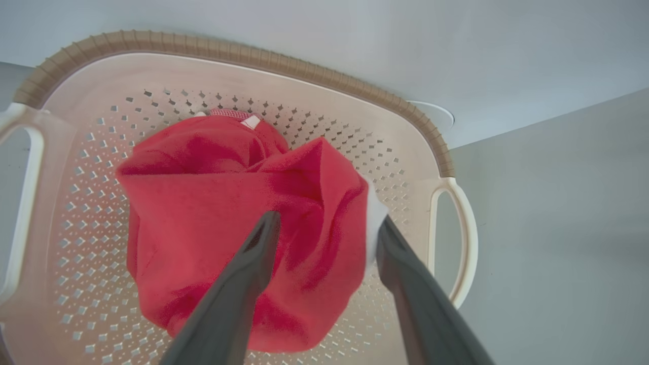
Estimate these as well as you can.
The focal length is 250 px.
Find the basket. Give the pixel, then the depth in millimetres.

253,55, 174 millimeters

